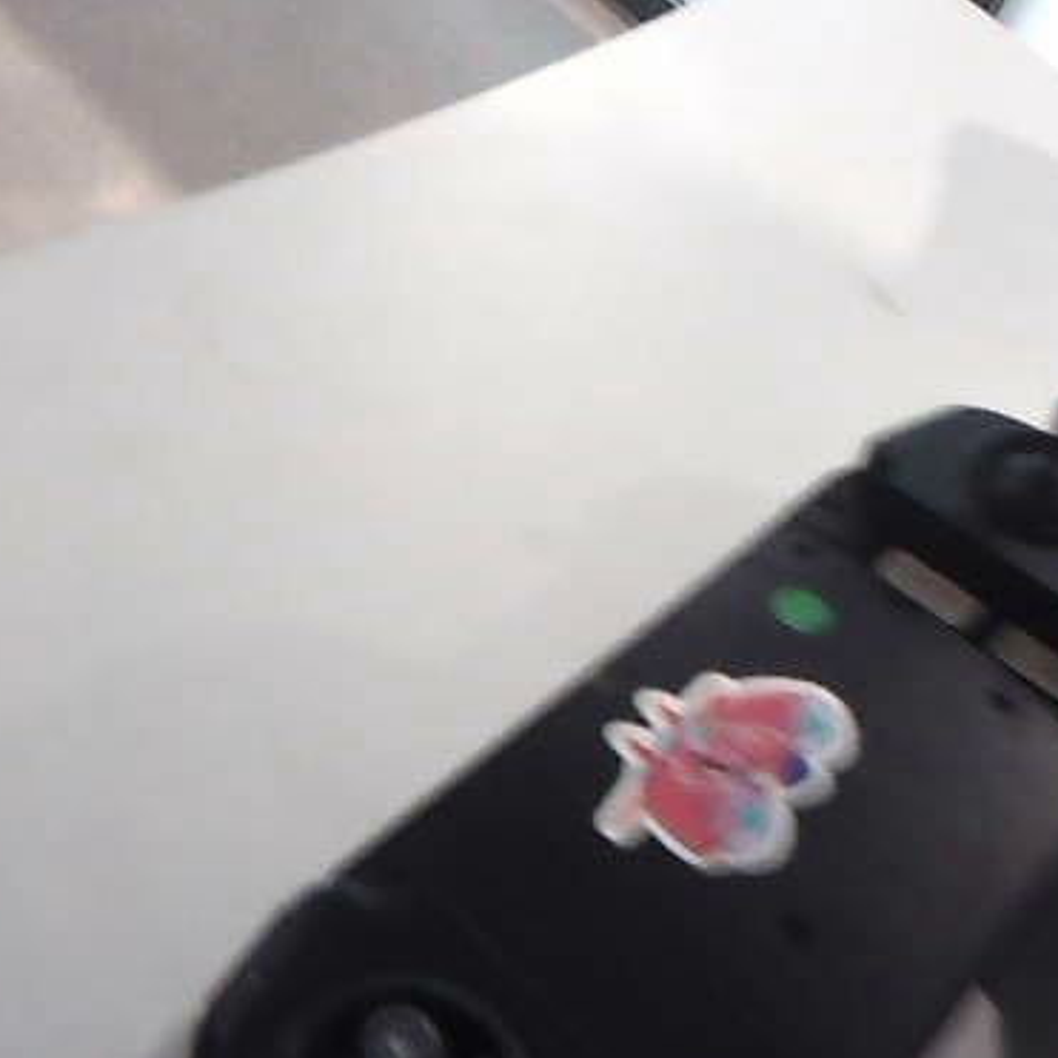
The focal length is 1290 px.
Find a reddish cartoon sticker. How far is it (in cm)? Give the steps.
Position in the image: (734, 754)
Opposite edges: (622, 759), (834, 785)
Size in pixels = √((834 − 622)² + (785 − 759)²) = 214 px
Real size ≈ 3.8 cm
Distance from the camera = focal length × real size / size in pixels = 1290 × 3.8 / 214 = 22.9 cm
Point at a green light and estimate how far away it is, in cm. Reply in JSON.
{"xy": [797, 605], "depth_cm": 24.8}
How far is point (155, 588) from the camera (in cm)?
24.6
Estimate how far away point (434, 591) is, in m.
0.262
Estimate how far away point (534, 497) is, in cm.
28.3
